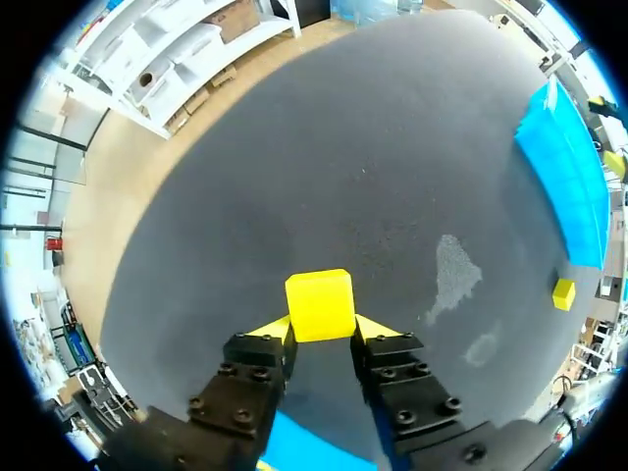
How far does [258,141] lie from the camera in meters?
0.154

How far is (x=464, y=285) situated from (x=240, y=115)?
252 millimetres

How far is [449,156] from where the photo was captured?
0.479 ft

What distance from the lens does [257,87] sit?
154 mm

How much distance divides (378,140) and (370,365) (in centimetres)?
15.4

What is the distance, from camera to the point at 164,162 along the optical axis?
3.059ft

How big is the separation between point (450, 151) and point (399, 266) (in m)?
0.113

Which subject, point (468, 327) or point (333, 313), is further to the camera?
point (468, 327)

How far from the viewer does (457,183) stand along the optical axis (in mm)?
146

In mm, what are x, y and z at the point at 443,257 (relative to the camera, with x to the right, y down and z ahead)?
(97, 15, 148)

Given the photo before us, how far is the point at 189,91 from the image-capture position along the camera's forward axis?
2.554 ft

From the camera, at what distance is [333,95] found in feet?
0.493

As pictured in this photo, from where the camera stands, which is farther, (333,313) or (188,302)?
(188,302)

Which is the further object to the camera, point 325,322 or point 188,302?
point 188,302

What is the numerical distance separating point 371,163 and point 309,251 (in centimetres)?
8.3

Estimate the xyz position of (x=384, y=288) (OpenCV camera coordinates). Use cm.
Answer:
(4.7, 3.8, 15.1)

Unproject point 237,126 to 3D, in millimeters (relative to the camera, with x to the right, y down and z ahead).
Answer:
(-77, -103, 155)

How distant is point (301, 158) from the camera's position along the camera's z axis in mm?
153

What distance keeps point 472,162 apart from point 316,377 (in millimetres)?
242

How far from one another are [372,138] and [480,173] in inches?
4.27

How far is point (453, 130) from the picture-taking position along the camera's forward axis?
145mm
